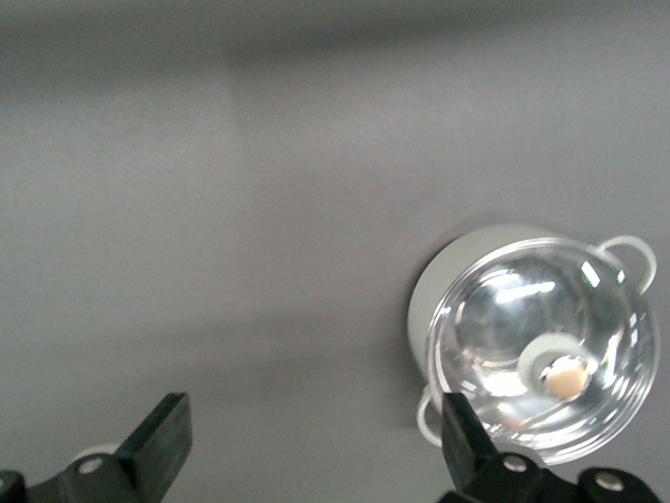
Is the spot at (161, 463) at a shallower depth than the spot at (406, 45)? Yes
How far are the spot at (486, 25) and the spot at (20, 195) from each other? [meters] About 0.631 m
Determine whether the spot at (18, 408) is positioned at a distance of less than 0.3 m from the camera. No
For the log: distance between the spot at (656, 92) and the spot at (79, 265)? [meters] About 0.775 m
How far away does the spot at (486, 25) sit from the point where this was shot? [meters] About 0.524 m
